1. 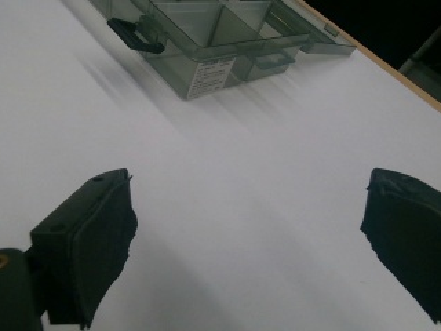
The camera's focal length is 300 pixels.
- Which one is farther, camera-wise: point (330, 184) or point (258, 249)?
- Point (330, 184)
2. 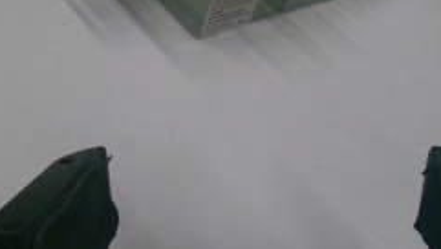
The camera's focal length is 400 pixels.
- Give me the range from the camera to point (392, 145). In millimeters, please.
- 193 millimetres
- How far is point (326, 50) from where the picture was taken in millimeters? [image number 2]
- 229 millimetres
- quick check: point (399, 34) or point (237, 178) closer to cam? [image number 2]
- Point (237, 178)
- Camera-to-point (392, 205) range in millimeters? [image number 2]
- 168 millimetres
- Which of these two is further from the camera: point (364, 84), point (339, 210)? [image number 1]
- Point (364, 84)
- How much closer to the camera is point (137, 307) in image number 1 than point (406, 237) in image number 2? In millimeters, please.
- 42 millimetres
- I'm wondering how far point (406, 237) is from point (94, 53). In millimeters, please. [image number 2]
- 151 millimetres
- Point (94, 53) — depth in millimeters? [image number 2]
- 171 millimetres
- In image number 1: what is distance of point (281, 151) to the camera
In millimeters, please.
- 208 millimetres
